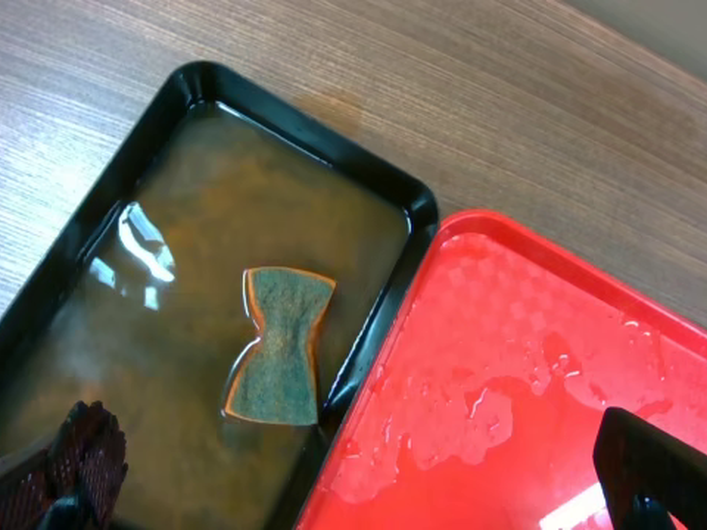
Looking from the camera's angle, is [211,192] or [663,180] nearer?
[211,192]

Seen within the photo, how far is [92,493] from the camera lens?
0.09 meters

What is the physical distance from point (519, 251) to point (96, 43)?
0.32 meters

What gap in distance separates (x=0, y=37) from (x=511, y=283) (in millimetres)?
376

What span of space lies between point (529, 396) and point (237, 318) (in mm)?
210

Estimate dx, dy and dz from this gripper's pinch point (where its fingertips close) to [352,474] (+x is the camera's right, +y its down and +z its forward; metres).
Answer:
(-0.001, 0.100, 0.209)

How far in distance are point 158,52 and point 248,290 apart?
0.583ft

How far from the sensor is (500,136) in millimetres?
368

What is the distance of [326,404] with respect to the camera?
1.001ft

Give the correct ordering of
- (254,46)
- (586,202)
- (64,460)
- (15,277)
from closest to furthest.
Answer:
1. (64,460)
2. (15,277)
3. (254,46)
4. (586,202)

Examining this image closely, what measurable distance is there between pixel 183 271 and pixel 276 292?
6.5 centimetres

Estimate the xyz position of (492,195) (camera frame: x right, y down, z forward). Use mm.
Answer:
(105, -53, 359)

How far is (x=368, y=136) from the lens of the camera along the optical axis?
34.5cm

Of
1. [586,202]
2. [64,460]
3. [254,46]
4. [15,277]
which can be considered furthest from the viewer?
[586,202]

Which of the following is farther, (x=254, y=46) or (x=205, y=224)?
(x=254, y=46)

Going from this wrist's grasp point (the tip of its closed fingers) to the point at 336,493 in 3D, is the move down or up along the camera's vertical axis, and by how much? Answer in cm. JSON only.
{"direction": "down", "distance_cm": 11.0}

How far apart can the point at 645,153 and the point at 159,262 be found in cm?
38.9

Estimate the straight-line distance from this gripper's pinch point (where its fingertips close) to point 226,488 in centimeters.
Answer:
22.8

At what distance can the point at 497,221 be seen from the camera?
337 millimetres

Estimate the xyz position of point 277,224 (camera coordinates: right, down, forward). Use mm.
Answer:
(-50, -27, 316)

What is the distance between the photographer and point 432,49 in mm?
367

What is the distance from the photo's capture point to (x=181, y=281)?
0.30 metres

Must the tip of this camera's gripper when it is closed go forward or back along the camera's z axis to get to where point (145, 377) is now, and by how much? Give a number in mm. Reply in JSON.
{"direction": "forward", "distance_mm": 191}

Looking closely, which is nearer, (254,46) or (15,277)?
(15,277)

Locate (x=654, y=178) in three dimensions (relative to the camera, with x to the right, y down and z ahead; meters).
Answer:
(0.251, -0.072, 0.393)

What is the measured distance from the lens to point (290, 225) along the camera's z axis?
1.043 ft

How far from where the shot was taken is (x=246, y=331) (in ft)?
0.99
